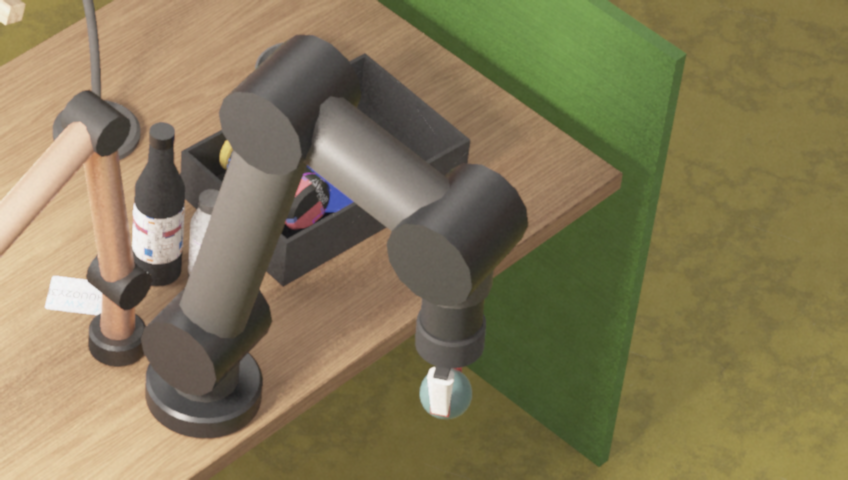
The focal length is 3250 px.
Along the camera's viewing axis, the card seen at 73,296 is 3.90 meters out.
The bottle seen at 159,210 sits 3.83 meters from the camera.
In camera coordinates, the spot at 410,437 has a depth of 4.60 meters.
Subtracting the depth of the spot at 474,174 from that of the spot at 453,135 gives 0.69 meters.
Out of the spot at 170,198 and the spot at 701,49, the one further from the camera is the spot at 701,49.
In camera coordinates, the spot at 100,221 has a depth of 3.65 meters.
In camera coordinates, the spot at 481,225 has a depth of 3.33 meters.
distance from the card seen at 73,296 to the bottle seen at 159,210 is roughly 0.16 meters
